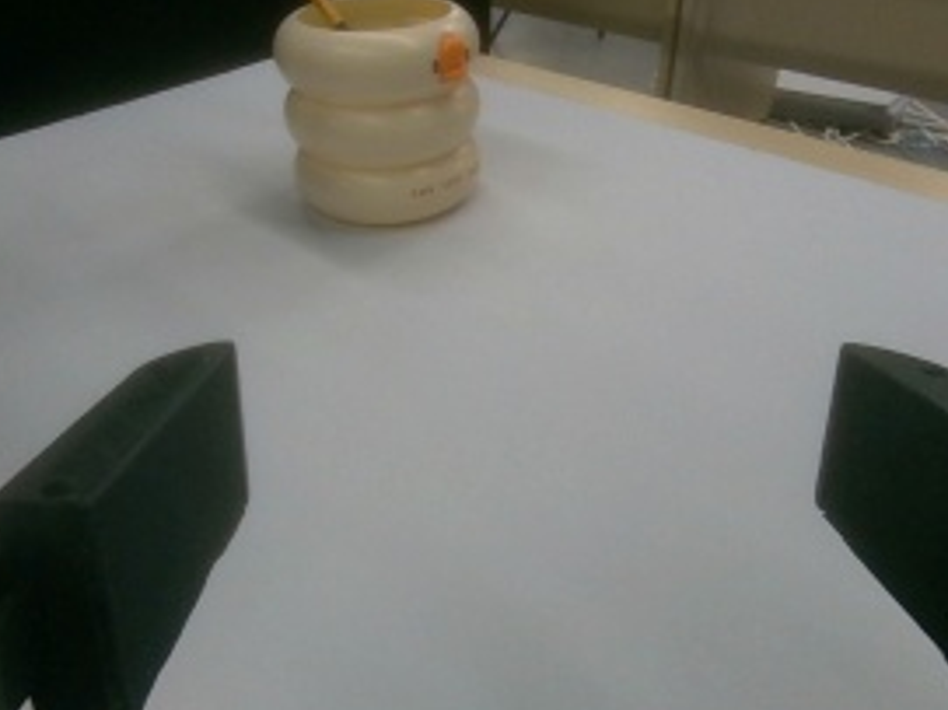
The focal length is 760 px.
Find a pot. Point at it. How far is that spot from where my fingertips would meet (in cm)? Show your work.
Where the fingertips would meet: at (520, 372), depth ≈ 11.2 cm
Pot: at (383, 106), depth ≈ 36.2 cm
Ahead = object depth - fingertip depth = 36.2 - 11.2 = 25.0 cm
Right of the fingertips ≈ -4.6 cm
Down from the fingertips ≈ -11.2 cm
Total distance = √(ahead² + right² + down²) = √(25.0² + (-4.6)² + (-11.2)²) = 27.8 cm
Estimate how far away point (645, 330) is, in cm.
32.7
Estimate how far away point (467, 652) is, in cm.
21.0
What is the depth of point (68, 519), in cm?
6.4
